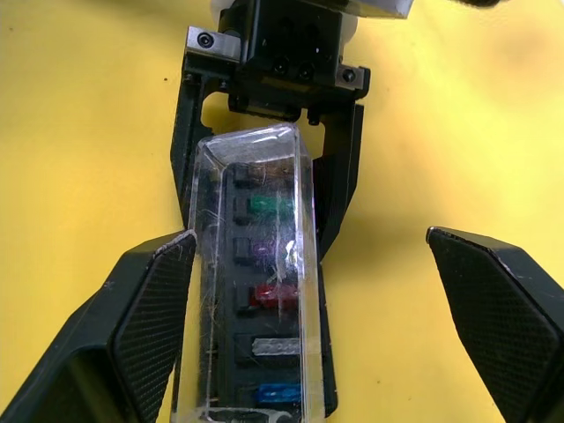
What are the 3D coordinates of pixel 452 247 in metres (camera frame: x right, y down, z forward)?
(0.045, 0.011, 0.090)

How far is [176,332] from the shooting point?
8.6 centimetres

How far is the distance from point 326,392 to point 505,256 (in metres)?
0.089

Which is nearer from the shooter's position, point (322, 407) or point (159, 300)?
point (159, 300)

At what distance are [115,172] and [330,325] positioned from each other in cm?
11.2

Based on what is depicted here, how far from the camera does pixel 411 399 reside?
13.6cm

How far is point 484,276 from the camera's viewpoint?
75mm

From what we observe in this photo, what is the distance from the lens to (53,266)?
0.404ft

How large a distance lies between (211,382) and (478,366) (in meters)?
0.074

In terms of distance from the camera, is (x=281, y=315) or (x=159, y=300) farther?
(x=281, y=315)

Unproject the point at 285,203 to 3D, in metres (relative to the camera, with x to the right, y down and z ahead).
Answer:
(0.001, -0.001, 0.121)

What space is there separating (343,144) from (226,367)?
0.312ft

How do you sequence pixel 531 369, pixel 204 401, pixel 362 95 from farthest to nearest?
pixel 362 95
pixel 204 401
pixel 531 369

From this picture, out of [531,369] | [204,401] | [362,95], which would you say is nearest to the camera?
[531,369]

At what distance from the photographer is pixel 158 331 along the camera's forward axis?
72 mm

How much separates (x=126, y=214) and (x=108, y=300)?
85 millimetres

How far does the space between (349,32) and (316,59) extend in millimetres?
38

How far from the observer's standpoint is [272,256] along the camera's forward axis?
0.117 metres

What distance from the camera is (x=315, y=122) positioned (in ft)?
0.526

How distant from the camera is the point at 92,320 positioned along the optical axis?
0.194ft

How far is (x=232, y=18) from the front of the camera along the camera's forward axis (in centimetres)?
13.2

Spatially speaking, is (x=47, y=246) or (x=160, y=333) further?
(x=47, y=246)

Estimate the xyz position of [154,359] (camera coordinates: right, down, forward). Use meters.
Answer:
(-0.026, 0.032, 0.070)
